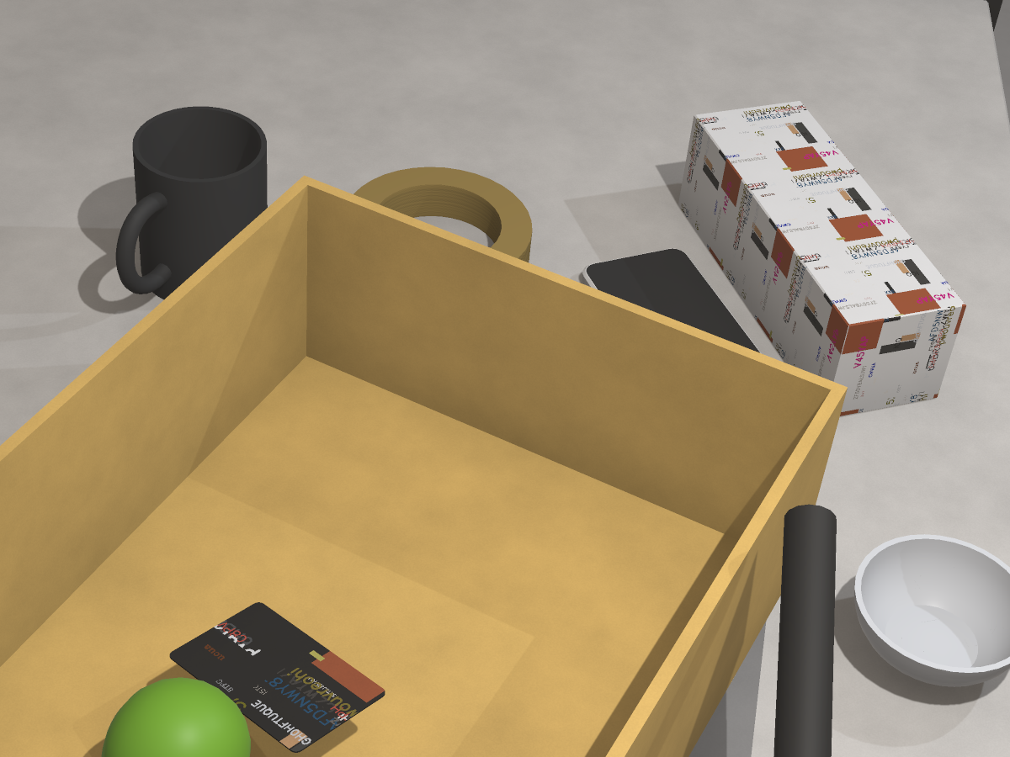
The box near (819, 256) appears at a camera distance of 101.2cm.
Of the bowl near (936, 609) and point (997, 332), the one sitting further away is point (997, 332).
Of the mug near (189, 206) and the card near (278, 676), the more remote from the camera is the mug.
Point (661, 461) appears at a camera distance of 93.0cm.
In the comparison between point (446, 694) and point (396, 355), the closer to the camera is point (446, 694).
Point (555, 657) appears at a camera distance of 86.9cm.
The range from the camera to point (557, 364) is 92.6cm.
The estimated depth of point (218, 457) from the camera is 95.1cm.
